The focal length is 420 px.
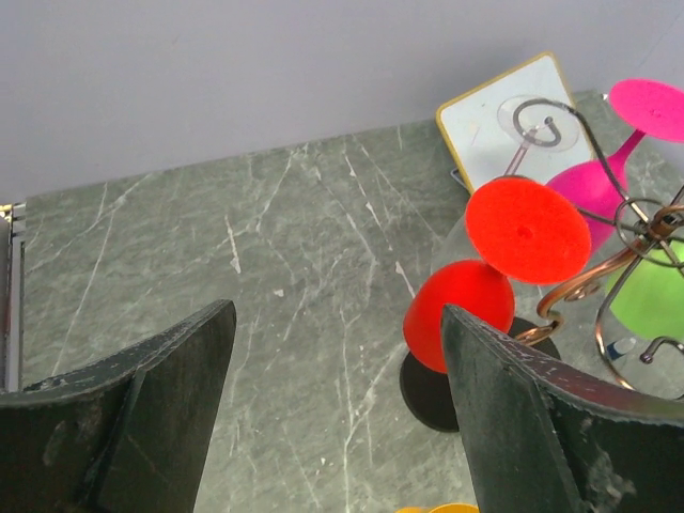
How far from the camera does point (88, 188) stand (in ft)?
2.11

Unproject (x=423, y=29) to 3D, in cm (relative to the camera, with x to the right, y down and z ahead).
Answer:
(12.5, -34.7, 62.7)

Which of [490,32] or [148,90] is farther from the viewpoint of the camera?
[490,32]

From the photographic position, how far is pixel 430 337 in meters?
0.34

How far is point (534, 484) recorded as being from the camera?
0.247 ft

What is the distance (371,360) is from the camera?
54.3 cm

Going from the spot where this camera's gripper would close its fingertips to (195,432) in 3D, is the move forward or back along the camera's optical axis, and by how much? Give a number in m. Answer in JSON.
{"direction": "back", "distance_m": 0.039}

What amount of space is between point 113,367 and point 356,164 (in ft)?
2.18

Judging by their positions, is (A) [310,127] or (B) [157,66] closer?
(B) [157,66]

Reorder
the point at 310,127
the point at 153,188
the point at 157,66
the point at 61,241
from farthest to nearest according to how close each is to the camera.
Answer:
the point at 310,127 > the point at 153,188 > the point at 61,241 > the point at 157,66

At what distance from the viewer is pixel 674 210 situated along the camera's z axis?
0.27m

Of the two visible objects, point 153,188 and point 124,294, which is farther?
point 153,188

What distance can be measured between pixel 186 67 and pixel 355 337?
0.42 m

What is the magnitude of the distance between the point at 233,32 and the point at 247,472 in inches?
21.09

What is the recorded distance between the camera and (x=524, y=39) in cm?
71.1

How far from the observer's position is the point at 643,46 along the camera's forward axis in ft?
2.65

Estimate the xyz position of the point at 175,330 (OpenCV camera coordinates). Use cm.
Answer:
(-4.5, 1.9, 11.2)

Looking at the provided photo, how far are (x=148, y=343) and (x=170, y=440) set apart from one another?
0.077ft

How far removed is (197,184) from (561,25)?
672 mm

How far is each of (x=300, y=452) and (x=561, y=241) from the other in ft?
1.23

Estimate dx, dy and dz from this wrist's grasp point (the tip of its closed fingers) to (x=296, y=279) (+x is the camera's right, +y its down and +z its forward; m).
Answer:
(-0.064, 0.010, 0.445)

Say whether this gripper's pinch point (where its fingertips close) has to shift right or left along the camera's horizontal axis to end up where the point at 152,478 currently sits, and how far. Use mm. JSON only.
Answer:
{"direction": "left", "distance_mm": 41}

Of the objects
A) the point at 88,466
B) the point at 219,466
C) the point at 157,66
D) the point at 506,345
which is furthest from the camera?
the point at 157,66

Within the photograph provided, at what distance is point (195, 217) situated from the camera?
0.63m

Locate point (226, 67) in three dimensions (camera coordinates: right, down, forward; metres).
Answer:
(-0.158, -0.263, 0.570)

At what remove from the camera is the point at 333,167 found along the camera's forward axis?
71.2 cm

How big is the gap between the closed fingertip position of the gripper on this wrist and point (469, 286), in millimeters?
181
